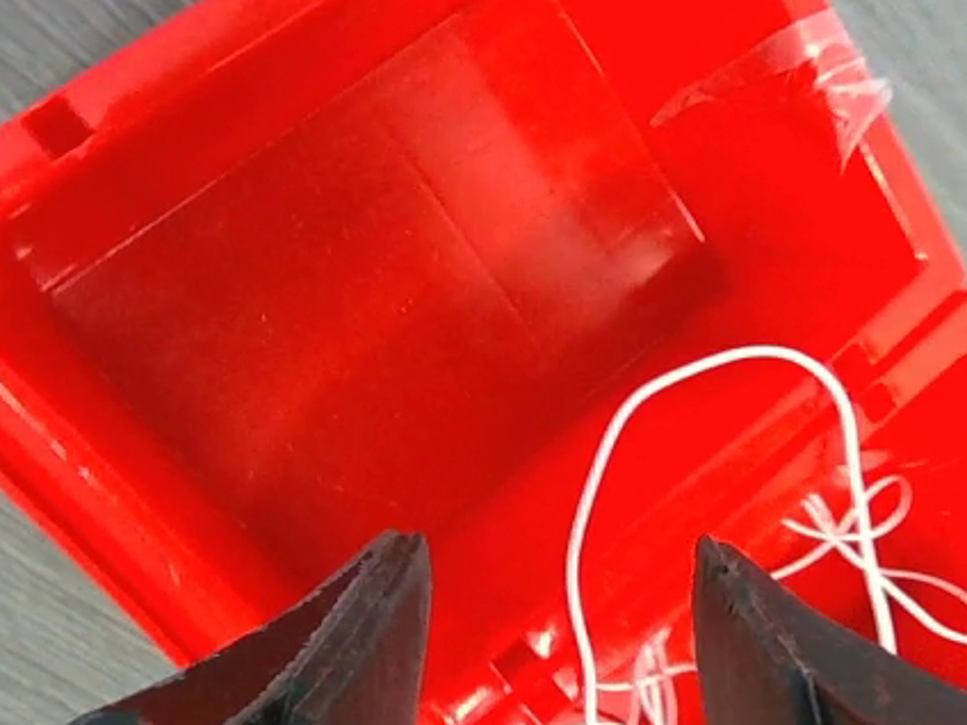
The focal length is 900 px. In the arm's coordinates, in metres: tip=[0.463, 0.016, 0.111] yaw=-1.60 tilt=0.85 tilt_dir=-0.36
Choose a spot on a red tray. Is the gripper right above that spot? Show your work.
Red tray: at (327, 272)
Where the gripper would land: (440, 496)
Offset right in the picture ≈ -0.028 m
Offset up in the picture ≈ 0.055 m
Picture right, in the arm's axes = (cos(yaw), sin(yaw)) = (cos(-1.60), sin(-1.60)) = (-0.029, -1.000)
Picture up, in the arm's axes = (-sin(yaw), cos(yaw)) = (1.000, -0.029)
Move = offset right × picture right + offset up × picture up = -0.028 × (-0.029, -1.000) + 0.055 × (1.000, -0.029) = (0.056, 0.026) m
Goal = tip + move = (0.463, 0.016) + (0.056, 0.026) = (0.519, 0.042) m
Distance to move = √(0.056² + 0.026²) = 0.062 m
Lined up (within 0.02 m)? 0.062 ≥ 0.02, so no
